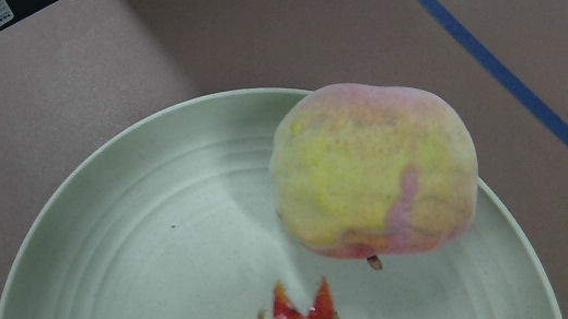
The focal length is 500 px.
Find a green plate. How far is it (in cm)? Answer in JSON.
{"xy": [142, 276], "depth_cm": 23.8}
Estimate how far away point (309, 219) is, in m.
0.189
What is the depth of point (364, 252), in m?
0.191
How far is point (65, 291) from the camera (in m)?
0.230
